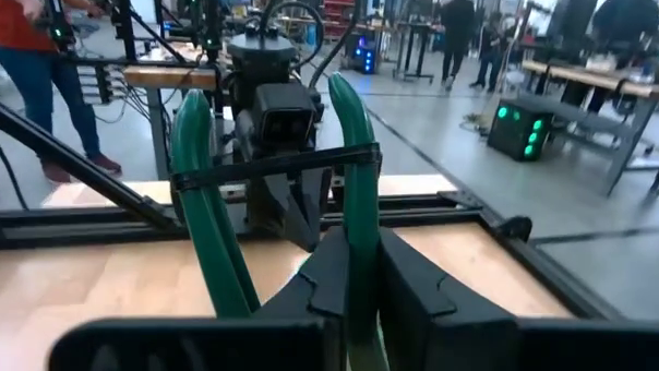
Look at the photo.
[request] Camera-to-point at 140,166 range?
Options: 3 feet | 8 feet | 5 feet
[reply] 8 feet
[request] How far off is the point at 278,176 from whoever took this picture?
Options: 1 foot | 2 feet
[reply] 1 foot
[request] how much behind the point at 634,81 is the point at 489,26
Options: 4 feet | 7 feet
[reply] 7 feet
[request] From the camera, how far is the point at 411,129?
Options: 13 feet | 7 feet
[reply] 13 feet
